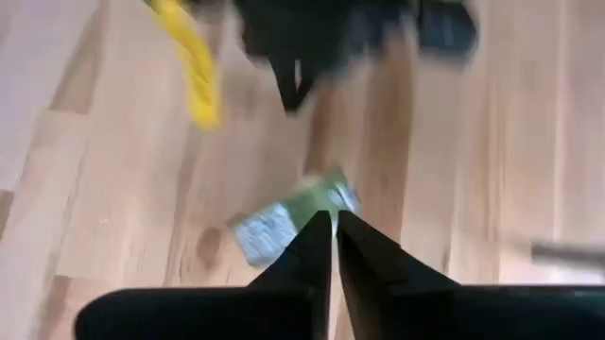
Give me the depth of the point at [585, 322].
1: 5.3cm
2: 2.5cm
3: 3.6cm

3: 3.6cm

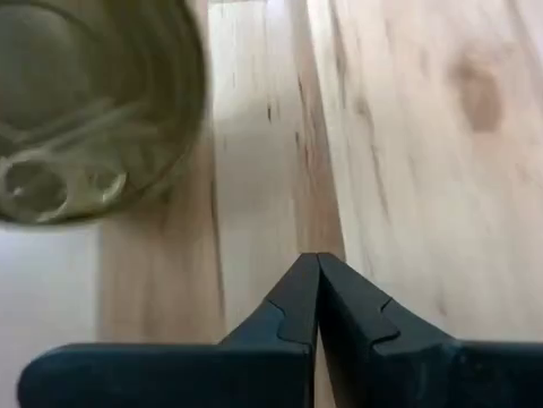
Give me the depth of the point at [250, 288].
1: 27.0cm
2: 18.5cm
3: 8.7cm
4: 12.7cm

4: 12.7cm

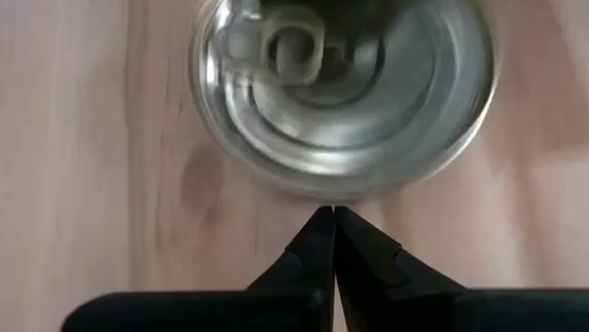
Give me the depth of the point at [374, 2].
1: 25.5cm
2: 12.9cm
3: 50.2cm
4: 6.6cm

2: 12.9cm

